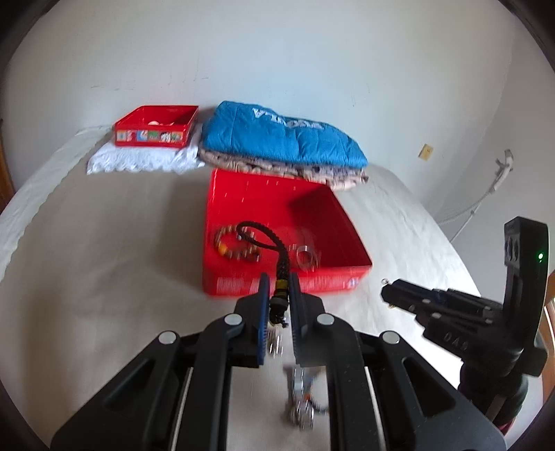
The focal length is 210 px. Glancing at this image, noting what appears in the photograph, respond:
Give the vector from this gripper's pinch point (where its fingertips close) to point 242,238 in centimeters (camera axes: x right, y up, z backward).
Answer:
(-6.3, 1.7, -23.6)

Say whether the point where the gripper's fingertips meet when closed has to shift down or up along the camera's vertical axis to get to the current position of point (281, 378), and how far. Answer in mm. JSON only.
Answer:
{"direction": "down", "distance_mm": 152}

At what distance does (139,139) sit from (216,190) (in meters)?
0.305

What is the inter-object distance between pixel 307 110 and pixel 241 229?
60.1 centimetres

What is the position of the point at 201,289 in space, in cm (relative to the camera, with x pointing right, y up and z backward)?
(-10.9, -8.6, -27.9)

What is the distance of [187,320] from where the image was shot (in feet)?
0.790

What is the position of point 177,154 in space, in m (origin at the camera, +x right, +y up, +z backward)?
(-0.255, 0.188, -0.474)

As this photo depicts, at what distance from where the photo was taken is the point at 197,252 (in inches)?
12.68

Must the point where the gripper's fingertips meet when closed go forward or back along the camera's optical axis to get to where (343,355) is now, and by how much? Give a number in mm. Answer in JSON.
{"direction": "back", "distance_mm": 75}

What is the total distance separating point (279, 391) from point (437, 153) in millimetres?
1347

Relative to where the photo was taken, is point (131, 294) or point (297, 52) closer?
point (131, 294)

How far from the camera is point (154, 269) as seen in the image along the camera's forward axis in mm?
275

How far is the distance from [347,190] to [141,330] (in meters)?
0.614

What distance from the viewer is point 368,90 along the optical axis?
684mm

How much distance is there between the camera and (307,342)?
2.73 inches

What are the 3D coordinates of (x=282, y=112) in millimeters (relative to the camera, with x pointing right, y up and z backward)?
(16, 435, -721)

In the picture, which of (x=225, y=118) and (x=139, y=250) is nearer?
(x=139, y=250)

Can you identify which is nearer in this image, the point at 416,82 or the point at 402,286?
the point at 402,286

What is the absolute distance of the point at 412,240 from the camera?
1.733ft

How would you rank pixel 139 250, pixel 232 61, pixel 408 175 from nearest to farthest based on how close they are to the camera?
pixel 139 250, pixel 232 61, pixel 408 175

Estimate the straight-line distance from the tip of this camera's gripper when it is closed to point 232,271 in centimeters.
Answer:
12.3

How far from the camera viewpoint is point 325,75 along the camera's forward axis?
24.83 inches

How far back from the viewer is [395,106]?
0.737 m

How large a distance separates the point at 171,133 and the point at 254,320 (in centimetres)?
56.3

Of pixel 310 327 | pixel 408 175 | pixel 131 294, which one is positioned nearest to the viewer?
pixel 310 327

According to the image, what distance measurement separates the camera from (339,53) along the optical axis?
0.569 m

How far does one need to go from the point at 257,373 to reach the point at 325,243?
0.914 feet
